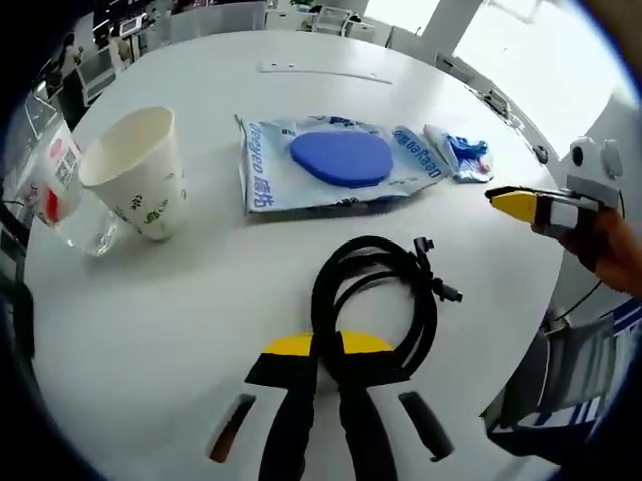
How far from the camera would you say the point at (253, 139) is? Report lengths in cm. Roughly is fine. I'd estimate 17 cm.
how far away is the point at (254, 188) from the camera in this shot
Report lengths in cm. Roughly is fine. Depth: 15 cm.
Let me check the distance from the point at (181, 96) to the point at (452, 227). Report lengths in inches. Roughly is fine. Roughly 16 in.
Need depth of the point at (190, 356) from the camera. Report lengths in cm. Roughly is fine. The depth is 10 cm.
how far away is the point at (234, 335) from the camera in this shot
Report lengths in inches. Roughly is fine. Somewhere near 5 in.
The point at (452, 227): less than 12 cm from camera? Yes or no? No.
